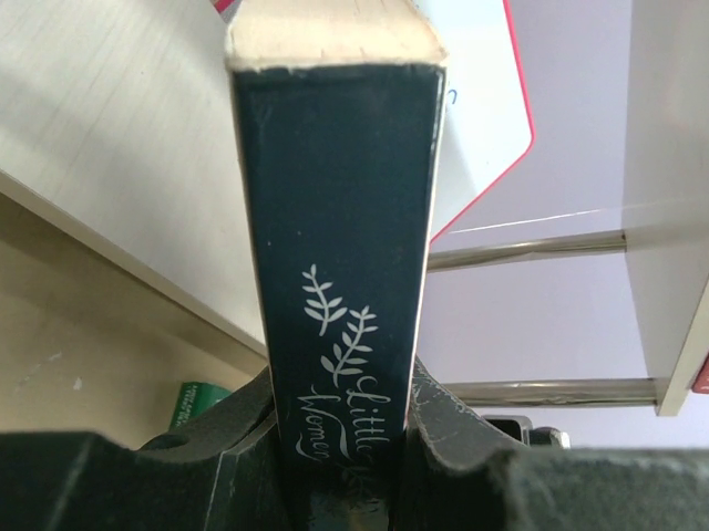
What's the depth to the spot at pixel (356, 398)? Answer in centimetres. about 8 centimetres
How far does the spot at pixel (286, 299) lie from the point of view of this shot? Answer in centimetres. about 7 centimetres
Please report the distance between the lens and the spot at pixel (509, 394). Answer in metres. about 0.44 metres
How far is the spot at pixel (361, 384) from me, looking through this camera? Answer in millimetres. about 76 millimetres
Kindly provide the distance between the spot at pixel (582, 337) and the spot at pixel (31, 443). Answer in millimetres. about 865 millimetres
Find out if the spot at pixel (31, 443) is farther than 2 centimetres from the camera yes
